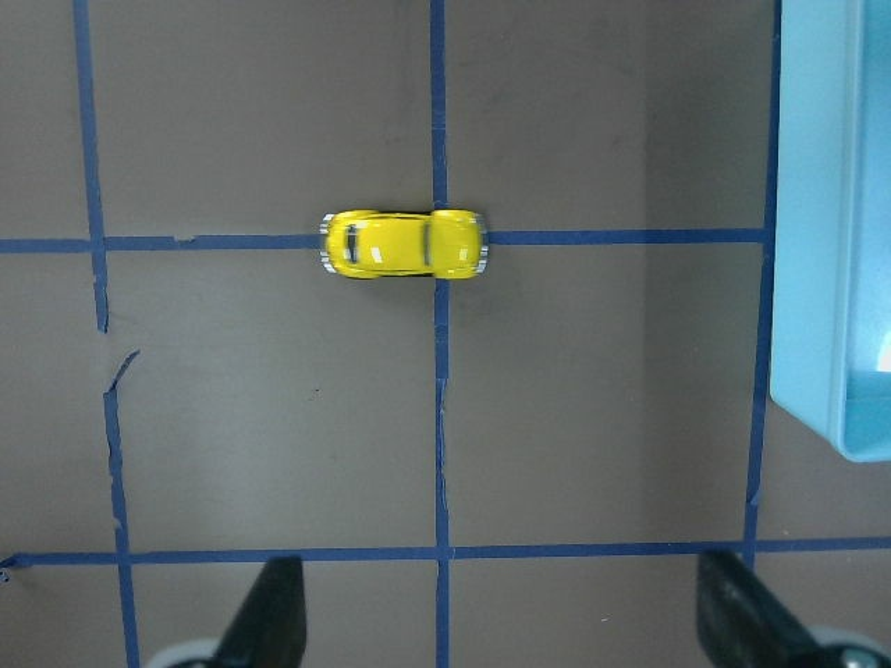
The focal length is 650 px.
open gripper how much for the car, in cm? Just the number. 4.3
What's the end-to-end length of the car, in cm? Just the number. 11.8
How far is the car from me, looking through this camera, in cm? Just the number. 43.7
